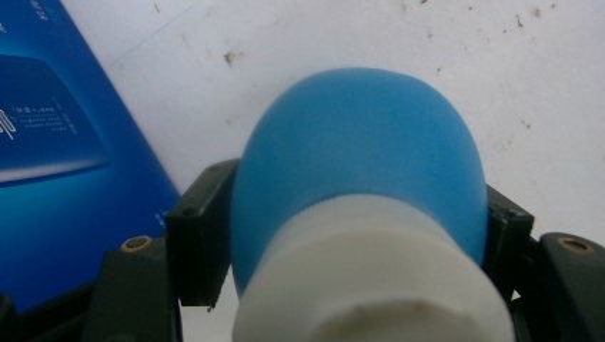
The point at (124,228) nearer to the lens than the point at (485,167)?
yes
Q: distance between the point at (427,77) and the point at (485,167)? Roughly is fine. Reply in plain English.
Estimated: 3 inches.
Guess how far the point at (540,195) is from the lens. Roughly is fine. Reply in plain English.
I'd estimate 8 inches.
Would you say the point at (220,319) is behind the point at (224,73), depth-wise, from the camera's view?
yes
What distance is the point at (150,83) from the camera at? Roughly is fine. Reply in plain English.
It's 9 inches away.
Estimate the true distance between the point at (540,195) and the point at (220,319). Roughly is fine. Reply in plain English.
Somewhere around 10 inches.
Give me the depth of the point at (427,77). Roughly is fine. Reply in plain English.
It's about 8 inches away.
